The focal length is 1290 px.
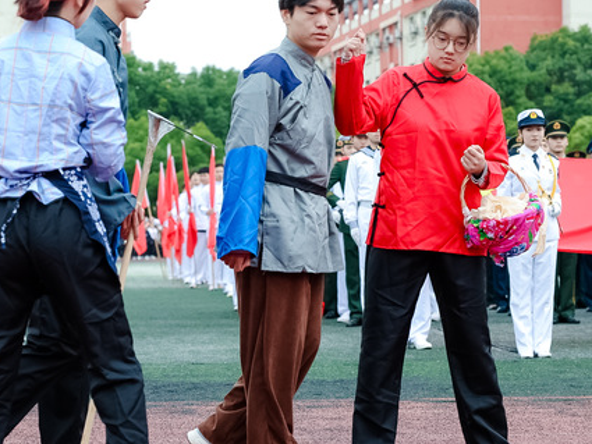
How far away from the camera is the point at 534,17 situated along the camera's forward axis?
77.5 m

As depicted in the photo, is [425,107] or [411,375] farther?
[411,375]

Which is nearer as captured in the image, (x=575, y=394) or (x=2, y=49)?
(x=2, y=49)

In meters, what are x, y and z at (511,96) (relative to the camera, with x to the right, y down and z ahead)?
(9.89, -5.77, 60.11)

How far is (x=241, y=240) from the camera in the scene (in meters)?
5.17

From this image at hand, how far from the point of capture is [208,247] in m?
26.9

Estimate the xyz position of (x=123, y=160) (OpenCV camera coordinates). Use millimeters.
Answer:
(-627, -222, 4662)

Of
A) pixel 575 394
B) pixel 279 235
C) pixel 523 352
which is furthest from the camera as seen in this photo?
pixel 523 352

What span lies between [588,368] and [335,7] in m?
5.71

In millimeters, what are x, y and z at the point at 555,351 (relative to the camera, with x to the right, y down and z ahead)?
(2350, 1177, 12001)

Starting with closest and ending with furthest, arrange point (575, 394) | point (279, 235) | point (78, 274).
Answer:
point (78, 274)
point (279, 235)
point (575, 394)

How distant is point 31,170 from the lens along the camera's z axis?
4376mm

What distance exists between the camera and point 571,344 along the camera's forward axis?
506 inches

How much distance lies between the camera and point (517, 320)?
11.2 m

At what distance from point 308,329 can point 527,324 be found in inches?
236

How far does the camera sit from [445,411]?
7818 mm

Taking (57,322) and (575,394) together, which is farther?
(575,394)

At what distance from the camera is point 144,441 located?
177 inches

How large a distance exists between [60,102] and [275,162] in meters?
1.25

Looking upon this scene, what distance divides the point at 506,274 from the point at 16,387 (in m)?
14.8

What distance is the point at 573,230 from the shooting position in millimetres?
14319

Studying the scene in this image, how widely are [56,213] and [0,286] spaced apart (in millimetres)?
327

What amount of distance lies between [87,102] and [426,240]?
75.3 inches
